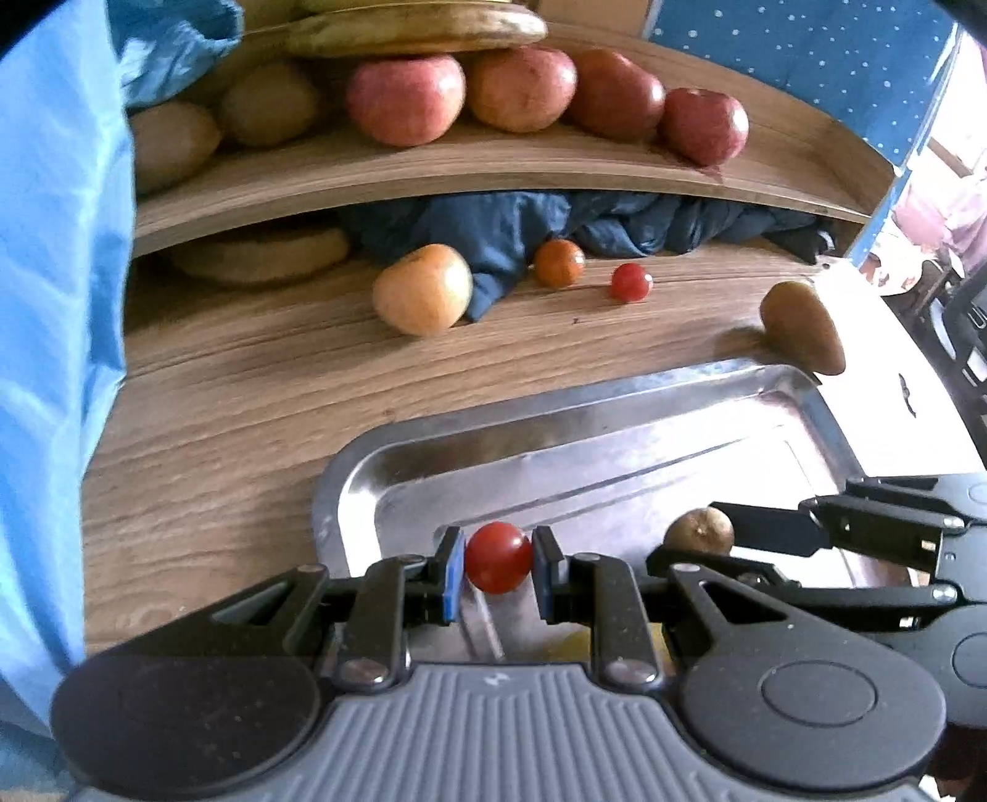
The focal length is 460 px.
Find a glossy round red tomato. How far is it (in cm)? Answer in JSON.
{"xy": [498, 554], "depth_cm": 13.9}
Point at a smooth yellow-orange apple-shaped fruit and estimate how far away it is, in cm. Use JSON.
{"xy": [422, 290], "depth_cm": 19.8}
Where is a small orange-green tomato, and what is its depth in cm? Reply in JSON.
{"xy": [559, 263], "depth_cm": 24.6}
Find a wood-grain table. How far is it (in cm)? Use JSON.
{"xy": [258, 420], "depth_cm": 18.7}
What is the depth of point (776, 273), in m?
0.326
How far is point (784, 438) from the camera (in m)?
0.232
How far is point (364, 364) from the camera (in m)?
0.212
